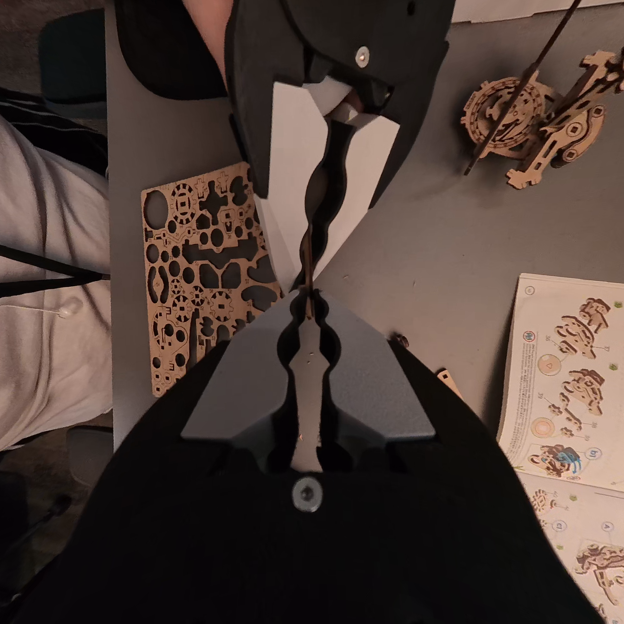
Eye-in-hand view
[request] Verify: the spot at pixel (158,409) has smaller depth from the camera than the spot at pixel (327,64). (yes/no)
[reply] yes
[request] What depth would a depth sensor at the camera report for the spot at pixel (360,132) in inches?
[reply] roughly 4.6 inches
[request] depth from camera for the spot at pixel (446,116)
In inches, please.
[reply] roughly 7.4 inches
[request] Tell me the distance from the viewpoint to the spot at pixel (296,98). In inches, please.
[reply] roughly 3.9 inches
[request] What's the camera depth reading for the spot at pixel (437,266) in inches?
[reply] roughly 7.8 inches
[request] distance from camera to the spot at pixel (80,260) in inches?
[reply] roughly 10.2 inches
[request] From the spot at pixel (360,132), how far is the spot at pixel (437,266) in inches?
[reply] roughly 4.7 inches
